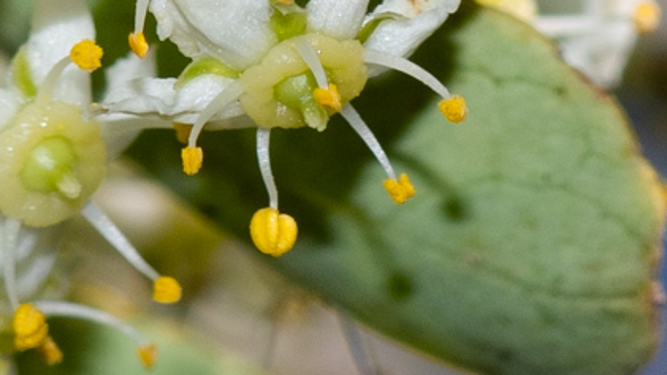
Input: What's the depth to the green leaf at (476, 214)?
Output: Close to 0.064 metres.
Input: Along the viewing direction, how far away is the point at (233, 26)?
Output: Close to 0.058 metres.
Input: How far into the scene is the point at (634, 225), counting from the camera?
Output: 0.062 metres from the camera.
